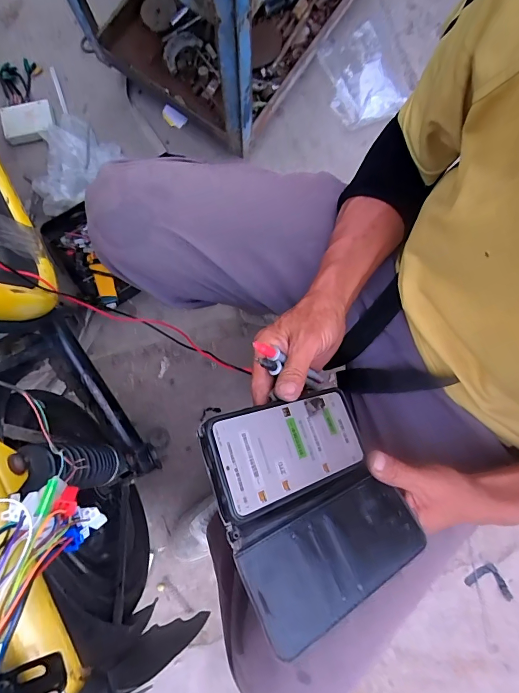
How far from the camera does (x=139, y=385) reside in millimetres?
852

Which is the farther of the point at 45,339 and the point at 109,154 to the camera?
the point at 109,154

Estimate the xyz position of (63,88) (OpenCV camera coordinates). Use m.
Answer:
(-0.455, -0.600, 0.881)

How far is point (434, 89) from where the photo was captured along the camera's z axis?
1.084ft

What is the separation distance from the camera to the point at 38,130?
0.844 metres

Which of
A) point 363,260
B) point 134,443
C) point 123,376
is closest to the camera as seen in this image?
point 363,260

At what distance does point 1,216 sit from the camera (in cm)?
53.8

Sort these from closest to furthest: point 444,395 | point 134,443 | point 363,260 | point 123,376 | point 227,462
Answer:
point 227,462
point 363,260
point 444,395
point 134,443
point 123,376

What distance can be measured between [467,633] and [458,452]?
24.84 inches

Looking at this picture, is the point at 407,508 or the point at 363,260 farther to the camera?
the point at 363,260

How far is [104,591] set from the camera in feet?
1.685

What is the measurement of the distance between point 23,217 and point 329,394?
1.814ft

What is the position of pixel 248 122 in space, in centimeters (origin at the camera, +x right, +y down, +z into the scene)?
(-2.2, -43.4, 73.5)

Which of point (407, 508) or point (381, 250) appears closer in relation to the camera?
point (407, 508)

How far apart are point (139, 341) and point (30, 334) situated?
0.263 meters

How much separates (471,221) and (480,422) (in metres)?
0.260

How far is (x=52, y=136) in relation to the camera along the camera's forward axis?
32.24 inches

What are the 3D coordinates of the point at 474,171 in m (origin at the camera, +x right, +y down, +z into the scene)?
(0.163, -0.132, 0.287)

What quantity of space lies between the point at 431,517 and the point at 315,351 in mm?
183

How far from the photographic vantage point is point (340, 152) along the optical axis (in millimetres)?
906

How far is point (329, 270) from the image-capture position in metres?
0.390

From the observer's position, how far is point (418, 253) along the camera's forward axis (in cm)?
37.4

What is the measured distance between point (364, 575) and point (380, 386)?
0.728 ft
